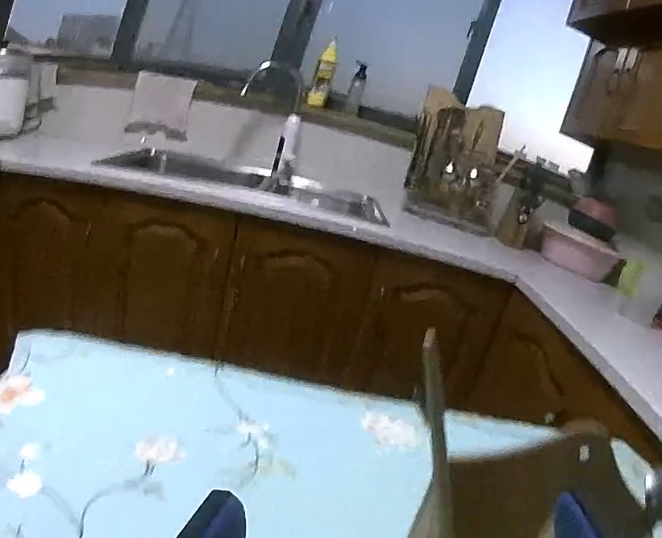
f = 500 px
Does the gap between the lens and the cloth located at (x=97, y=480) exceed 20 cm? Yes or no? yes
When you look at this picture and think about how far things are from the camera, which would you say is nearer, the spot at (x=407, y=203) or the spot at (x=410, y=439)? spot at (x=410, y=439)
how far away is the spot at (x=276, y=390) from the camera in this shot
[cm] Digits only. 52.2
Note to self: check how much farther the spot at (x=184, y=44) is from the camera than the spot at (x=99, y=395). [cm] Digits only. 129.7
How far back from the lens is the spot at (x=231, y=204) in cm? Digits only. 117.5
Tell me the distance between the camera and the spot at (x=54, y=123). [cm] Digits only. 161.5
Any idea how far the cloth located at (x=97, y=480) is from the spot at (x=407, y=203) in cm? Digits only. 140.9
